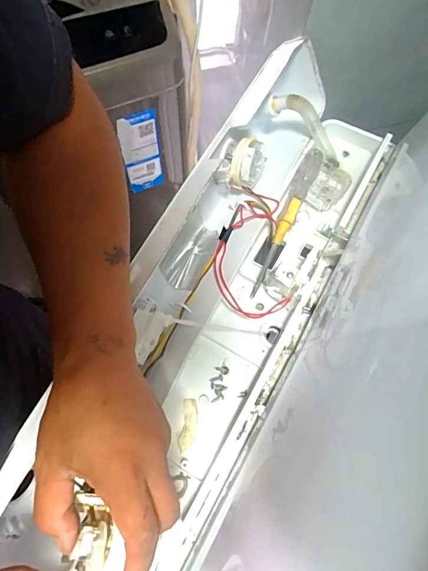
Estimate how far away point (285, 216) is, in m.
0.433
